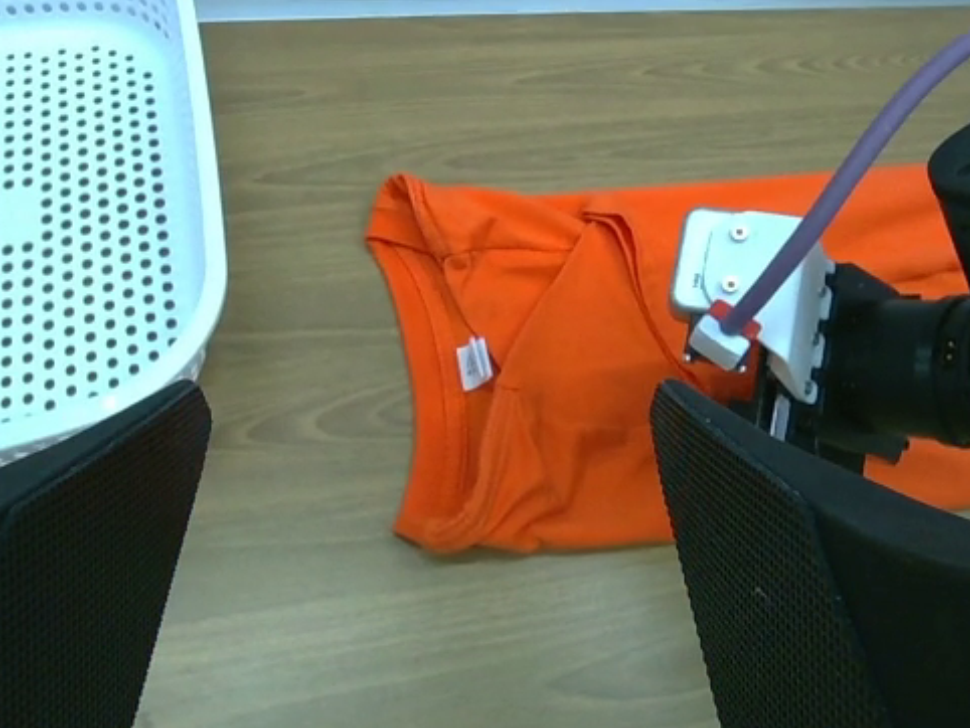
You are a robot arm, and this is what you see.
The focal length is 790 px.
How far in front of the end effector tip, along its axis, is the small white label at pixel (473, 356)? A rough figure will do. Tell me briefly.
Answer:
Roughly 167 mm.
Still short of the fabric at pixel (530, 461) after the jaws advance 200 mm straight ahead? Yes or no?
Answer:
no
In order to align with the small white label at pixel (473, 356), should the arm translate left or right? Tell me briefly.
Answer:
Right, as far as I can tell.
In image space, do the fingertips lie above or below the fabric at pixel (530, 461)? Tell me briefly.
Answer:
The fingertips appear above the fabric at pixel (530, 461) in the frame.
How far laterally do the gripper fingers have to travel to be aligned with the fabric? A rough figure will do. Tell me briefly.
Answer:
Estimate: 43 mm to the right.
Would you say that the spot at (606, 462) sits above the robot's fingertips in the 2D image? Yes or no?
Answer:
No.
